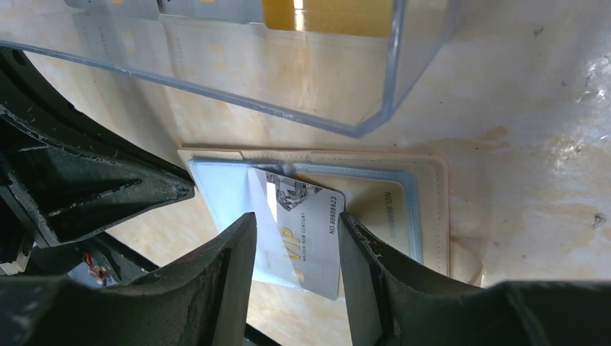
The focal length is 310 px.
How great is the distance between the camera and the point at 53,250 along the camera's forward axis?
0.466 meters

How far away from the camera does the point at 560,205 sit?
0.102 metres

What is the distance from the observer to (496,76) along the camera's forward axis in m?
0.092

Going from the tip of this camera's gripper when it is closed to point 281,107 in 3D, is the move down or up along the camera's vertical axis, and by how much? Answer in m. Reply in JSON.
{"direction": "up", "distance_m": 0.051}

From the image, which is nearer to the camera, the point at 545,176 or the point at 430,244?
the point at 545,176

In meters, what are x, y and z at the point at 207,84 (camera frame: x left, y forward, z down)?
(0.050, 0.159, -0.046)

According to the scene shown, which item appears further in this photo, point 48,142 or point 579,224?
point 48,142

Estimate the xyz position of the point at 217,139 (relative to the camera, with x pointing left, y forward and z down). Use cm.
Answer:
(5.0, 17.9, -2.0)

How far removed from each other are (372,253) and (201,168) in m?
0.130

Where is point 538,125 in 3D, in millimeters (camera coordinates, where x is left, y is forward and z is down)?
(-71, 94, -15)

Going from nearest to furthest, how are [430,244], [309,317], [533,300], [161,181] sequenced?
[533,300]
[430,244]
[161,181]
[309,317]

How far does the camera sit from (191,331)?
0.200 ft

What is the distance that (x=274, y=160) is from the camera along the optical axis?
164 mm

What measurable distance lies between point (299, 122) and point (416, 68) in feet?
0.186

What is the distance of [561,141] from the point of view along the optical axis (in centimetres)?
9.3

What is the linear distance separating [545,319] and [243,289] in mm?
98

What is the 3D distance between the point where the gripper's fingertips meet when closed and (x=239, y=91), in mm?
67

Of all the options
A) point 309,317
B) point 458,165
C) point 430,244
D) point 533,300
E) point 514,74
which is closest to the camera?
point 533,300

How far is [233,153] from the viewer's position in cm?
17.6

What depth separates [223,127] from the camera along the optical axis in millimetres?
171

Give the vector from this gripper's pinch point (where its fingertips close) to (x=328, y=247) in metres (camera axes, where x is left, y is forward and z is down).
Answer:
(-0.017, 0.027, 0.020)

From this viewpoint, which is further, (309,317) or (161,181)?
(309,317)

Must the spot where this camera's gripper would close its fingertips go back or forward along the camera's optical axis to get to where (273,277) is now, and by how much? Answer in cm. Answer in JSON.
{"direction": "forward", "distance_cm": 7.3}

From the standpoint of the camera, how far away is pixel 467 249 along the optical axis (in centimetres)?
13.1

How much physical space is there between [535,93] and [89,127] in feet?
0.672

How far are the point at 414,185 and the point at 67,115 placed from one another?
0.178 meters

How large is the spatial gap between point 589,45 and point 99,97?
26.9 centimetres
